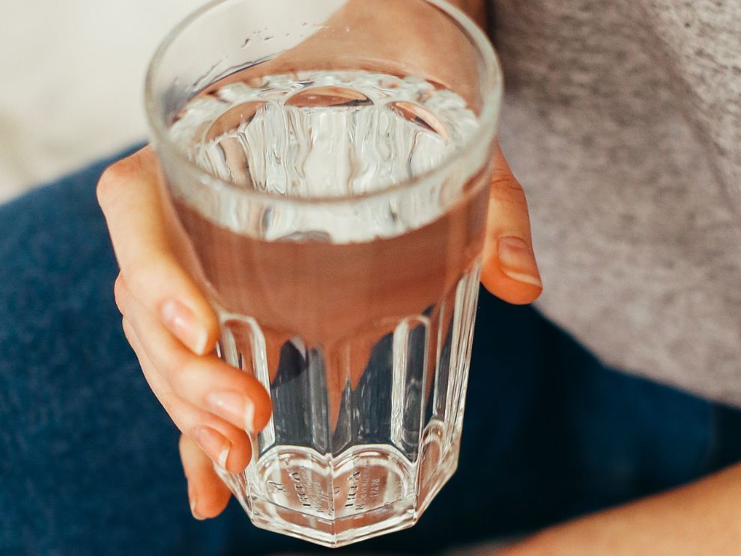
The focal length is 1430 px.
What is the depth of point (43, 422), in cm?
48.5
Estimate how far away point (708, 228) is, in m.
0.536
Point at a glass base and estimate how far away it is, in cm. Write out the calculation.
Pixel: (343, 496)
Endpoints: (242, 505), (449, 478)
Size in the image = sqrt((449 - 242)^2 + (505 - 478)^2) = 209 px
Physical size: about 6.0 cm
Distance = focal length * physical size / size in the image = 1430 * 6.0 / 209 = 41.1 cm
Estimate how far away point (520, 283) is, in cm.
38.3
